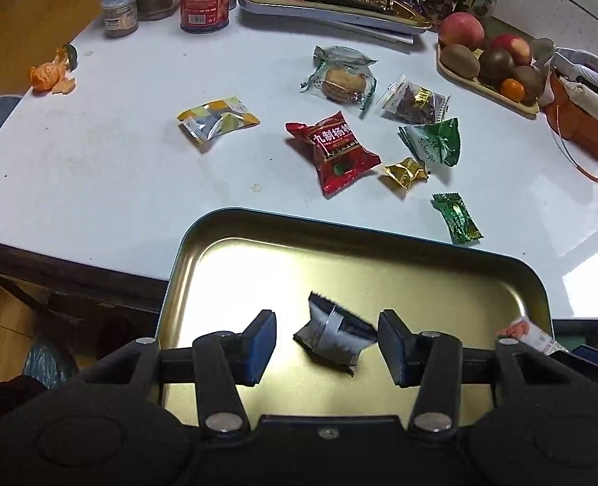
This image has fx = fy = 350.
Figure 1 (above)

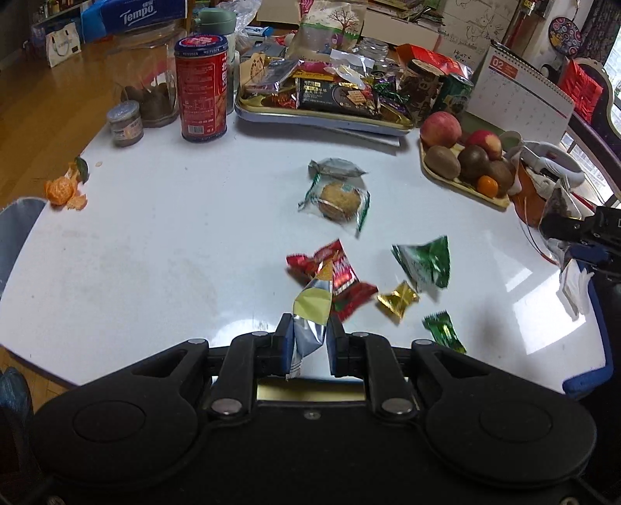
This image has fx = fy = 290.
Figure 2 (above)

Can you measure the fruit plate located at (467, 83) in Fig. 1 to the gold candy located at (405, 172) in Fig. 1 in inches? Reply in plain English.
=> Somewhere around 9.8 inches.
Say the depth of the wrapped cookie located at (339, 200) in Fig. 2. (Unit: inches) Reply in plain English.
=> Somewhere near 13.4 inches.
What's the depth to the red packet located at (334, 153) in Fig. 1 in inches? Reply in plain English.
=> 12.1 inches from the camera.
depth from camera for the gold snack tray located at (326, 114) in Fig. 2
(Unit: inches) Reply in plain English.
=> About 15.5 inches.
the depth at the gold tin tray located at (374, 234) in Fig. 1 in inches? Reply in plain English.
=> Looks like 10.3 inches.
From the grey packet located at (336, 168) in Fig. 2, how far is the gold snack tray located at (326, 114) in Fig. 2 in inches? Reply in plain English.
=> Roughly 3.8 inches.
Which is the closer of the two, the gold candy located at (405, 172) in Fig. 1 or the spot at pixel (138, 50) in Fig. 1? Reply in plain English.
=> The gold candy located at (405, 172) in Fig. 1 is in front.
